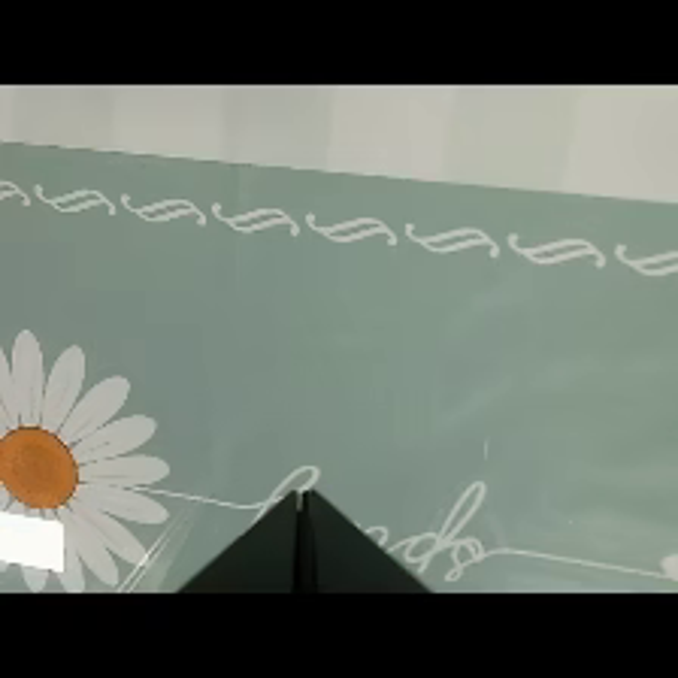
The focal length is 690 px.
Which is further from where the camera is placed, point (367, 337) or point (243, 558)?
point (367, 337)

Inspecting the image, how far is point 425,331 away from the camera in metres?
0.257

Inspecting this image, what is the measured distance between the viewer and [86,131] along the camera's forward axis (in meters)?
0.263

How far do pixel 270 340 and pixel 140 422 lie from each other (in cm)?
6.8

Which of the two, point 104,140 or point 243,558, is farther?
point 104,140

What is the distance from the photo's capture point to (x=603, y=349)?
24.7 cm

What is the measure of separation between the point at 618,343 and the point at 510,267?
0.047m

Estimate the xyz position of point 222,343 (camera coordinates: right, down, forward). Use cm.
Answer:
(-2.8, -1.3, 27.5)

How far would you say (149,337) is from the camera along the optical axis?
28.1cm

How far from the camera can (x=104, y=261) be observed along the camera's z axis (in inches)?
10.85

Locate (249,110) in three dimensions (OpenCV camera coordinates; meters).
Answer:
(-0.016, -0.095, 0.248)

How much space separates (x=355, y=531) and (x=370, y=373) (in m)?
0.110

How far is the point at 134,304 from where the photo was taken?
278 millimetres

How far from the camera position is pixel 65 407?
0.977 ft

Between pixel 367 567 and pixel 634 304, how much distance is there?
0.156m

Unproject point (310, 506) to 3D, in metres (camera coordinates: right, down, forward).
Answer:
(0.004, 0.034, 0.181)

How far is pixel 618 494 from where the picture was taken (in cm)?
26.0

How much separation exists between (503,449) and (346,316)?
7.8 centimetres

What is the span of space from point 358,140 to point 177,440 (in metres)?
0.139

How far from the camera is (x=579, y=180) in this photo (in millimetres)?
232

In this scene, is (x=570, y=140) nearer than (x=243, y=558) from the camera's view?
No
